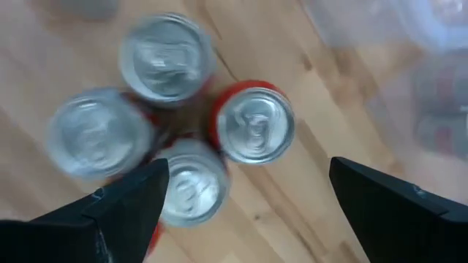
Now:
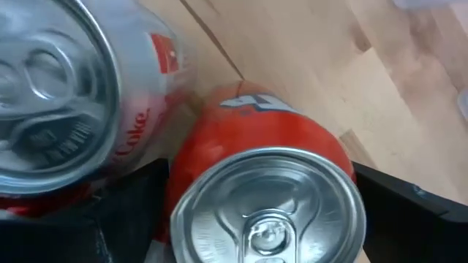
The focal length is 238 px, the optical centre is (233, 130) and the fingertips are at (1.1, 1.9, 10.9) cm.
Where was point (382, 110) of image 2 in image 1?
[322, 108]
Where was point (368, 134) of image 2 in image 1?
[313, 122]
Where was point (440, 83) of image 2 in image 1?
[355, 93]
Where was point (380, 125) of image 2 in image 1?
[321, 118]
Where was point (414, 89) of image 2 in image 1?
[340, 96]
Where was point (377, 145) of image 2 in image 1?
[319, 130]
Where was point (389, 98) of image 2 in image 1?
[325, 101]
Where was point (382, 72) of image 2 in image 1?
[320, 83]
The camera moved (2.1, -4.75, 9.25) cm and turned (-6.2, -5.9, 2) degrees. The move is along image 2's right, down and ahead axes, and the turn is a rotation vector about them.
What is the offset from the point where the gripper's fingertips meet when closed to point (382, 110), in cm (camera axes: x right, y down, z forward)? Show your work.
In image 1: (322, 108)
Lens distortion: small
Without the rotation = (322, 108) rotated by (6.2, 5.9, -2) degrees = (352, 76)
Parallax in y = 76 − 110 = -34 px
Pixels from centre = 76 − 130 = -54 px
Depth = (focal length × move down − pixels from centre × move ahead) ÷ parallax = (238 × (-4.75) − (-54) × 9.25) ÷ (-34) = (-1130.5 − (-499.5)) ÷ (-34) = -631 ÷ (-34) = 18.6 cm
Right of the camera = (x − centre x) × depth ÷ focal length = (382 − 233) × 18.6 ÷ 238 = 11.6 cm
Down from the camera = (y − centre y) × depth ÷ focal length = (110 − 130) × 18.6 ÷ 238 = -1.6 cm
From the fingertips = (right, down, depth) − fingertips = (11.6, -1.6, 18.6) − (1.1, 1.9, 10.9) = (10.5, -3.5, 7.7) cm
Between the fingers? no
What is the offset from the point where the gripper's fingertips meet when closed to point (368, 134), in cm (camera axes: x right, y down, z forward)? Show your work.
In image 1: (313, 122)
Lens distortion: small
Without the rotation = (313, 122) rotated by (6.2, 5.9, -2) degrees = (342, 92)
Parallax in y = 92 − 134 = -42 px
Pixels from centre = 92 − 130 = -38 px
Depth = (focal length × move down − pixels from centre × move ahead) ÷ parallax = (238 × (-4.75) − (-38) × 9.25) ÷ (-42) = (-1130.5 − (-351.5)) ÷ (-42) = -779 ÷ (-42) = 18.5 cm
Right of the camera = (x − centre x) × depth ÷ focal length = (368 − 233) × 18.5 ÷ 238 = 10.5 cm
Down from the camera = (y − centre y) × depth ÷ focal length = (134 − 130) × 18.5 ÷ 238 = 0.3 cm
From the fingertips = (right, down, depth) − fingertips = (10.5, 0.3, 18.5) − (1.1, 1.9, 10.9) = (9.4, -1.6, 7.6) cm
Between the fingers? no
